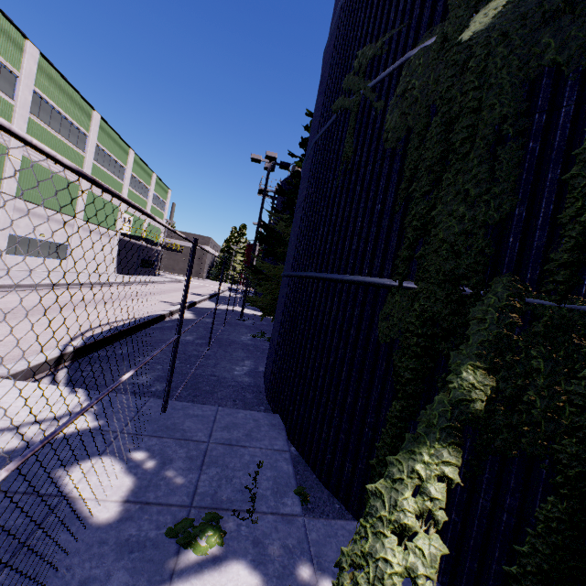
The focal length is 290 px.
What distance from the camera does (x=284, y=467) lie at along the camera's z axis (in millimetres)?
4141

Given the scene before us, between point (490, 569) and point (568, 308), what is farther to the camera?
point (490, 569)

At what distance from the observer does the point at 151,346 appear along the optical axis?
9.60 metres

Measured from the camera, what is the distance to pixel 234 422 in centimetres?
513

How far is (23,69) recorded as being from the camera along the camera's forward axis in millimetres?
18953

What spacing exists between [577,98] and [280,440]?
5.40 m

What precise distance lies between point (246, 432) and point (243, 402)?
1526 millimetres

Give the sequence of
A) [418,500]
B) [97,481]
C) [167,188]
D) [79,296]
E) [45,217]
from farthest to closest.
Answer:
[167,188], [45,217], [79,296], [97,481], [418,500]

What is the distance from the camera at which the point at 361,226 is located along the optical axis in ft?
14.1

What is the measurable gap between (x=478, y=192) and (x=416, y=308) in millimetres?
1287

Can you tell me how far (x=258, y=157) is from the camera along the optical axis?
1764 centimetres

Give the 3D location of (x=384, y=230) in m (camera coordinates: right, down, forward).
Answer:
(1.21, -0.84, 3.91)

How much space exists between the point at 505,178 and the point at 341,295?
7.88 feet

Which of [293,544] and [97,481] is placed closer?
[293,544]

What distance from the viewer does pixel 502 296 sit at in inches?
100

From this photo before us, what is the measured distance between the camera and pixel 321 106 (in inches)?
263

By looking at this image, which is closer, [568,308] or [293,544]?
[568,308]

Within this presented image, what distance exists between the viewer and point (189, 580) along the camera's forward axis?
94.7 inches

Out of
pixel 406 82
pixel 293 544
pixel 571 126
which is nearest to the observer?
pixel 571 126

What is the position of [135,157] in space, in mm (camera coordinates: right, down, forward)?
(-19642, -16795, 36438)

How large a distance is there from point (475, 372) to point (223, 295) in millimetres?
38916

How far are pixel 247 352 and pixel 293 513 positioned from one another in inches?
299

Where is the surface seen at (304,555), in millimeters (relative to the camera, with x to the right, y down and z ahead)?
(111, 2539, 2836)
